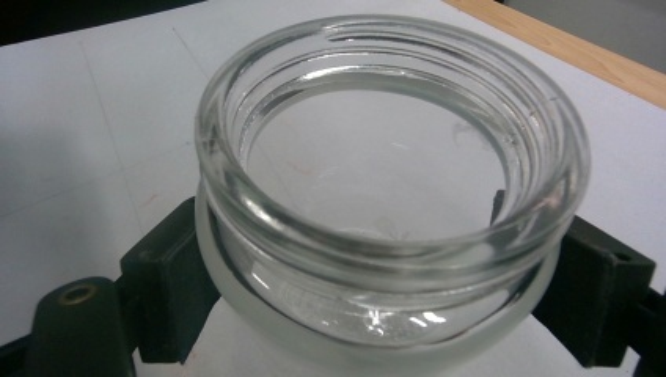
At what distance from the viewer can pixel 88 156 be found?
0.844ft

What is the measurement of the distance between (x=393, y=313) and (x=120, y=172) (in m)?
0.246

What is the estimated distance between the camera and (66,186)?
23.9cm

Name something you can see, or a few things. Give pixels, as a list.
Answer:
- clear glass jar (388, 206)

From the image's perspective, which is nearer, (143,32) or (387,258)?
(387,258)

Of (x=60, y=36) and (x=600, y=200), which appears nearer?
(x=600, y=200)

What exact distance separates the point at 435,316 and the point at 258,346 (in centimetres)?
12.7

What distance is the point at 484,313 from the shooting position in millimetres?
73

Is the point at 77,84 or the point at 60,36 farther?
the point at 60,36

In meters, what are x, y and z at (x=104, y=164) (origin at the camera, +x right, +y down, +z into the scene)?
(-0.170, -0.018, 0.252)

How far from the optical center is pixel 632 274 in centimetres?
6.5

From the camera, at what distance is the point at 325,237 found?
0.070 metres

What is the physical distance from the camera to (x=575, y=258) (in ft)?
0.238

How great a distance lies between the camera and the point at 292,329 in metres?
0.069

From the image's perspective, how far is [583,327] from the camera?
72mm

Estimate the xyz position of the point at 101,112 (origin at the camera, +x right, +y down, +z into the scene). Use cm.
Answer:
(-19.8, -6.5, 29.0)

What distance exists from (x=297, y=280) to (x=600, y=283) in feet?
0.199

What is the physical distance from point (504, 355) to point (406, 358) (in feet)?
0.429
